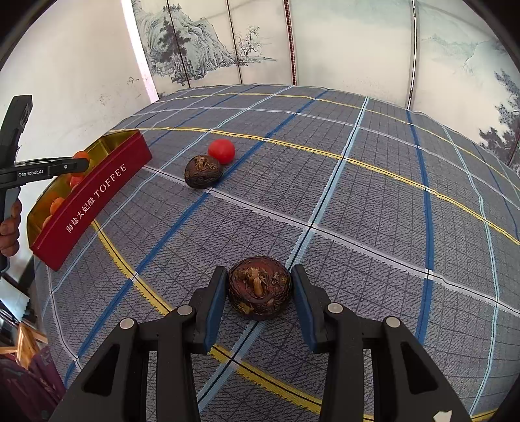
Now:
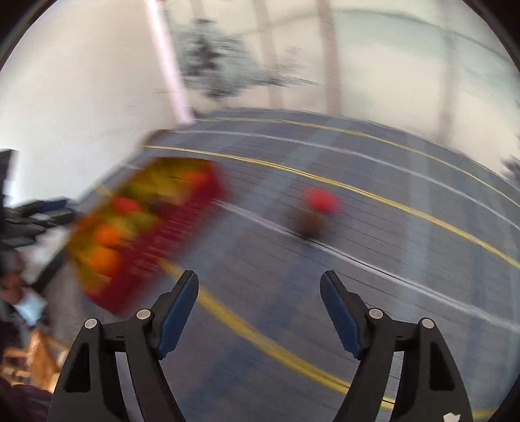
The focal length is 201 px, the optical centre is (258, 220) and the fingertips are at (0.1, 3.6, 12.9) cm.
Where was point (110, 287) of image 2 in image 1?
[46, 242]
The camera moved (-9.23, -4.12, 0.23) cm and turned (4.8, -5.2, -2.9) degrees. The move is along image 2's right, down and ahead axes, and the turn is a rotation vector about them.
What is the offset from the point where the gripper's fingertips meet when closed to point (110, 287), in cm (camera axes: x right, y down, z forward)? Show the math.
Match in image 1: (46, 242)
Lens distortion: too large to triangulate
Depth ≈ 14.8 cm
Right of the camera ≈ -14.4 cm
Down from the camera ≈ 6.5 cm
From the fingertips = (right, down, depth) - fingertips = (-14.4, 6.5, 14.8) - (0.1, 3.6, 12.9) = (-14.5, 2.9, 1.9) cm
Would closing now pinch that exact spot? no
